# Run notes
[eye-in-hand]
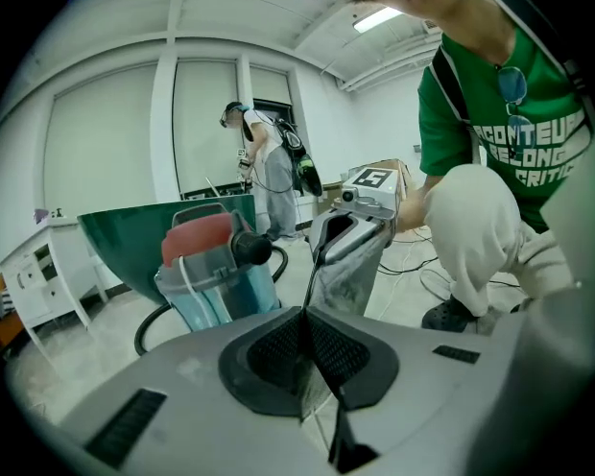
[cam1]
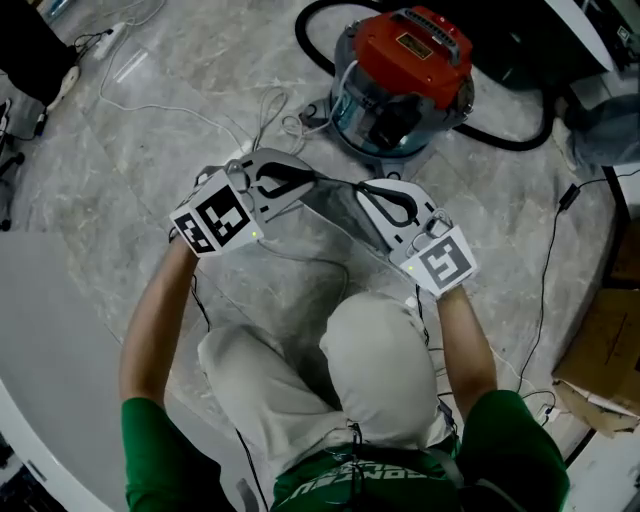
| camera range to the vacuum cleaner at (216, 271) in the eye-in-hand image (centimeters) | 26.4 |
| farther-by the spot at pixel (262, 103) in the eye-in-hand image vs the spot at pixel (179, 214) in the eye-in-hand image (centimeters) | 125.6 |
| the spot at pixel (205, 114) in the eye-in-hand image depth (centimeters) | 119.7 |
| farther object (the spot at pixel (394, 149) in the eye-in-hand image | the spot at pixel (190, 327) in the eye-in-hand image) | spot at pixel (394, 149) in the eye-in-hand image |
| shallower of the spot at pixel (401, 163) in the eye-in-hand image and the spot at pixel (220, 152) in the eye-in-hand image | spot at pixel (401, 163) in the eye-in-hand image |
